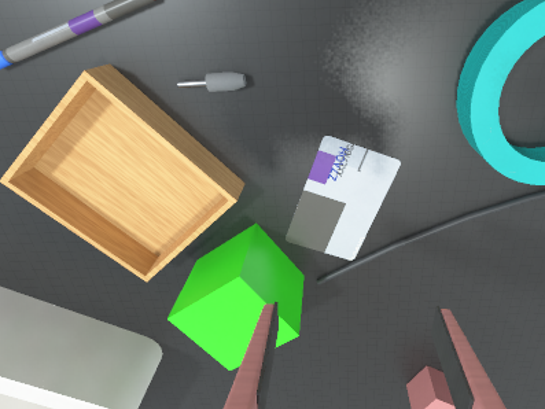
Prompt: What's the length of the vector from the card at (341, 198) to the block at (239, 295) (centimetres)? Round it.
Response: Looks like 9 centimeters.

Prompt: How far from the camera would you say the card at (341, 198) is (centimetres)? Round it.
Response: It's roughly 25 centimeters from the lens.

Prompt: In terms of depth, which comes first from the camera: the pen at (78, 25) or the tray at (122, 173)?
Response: Going with the pen.

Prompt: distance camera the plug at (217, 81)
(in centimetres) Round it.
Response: Depth: 21 centimeters.

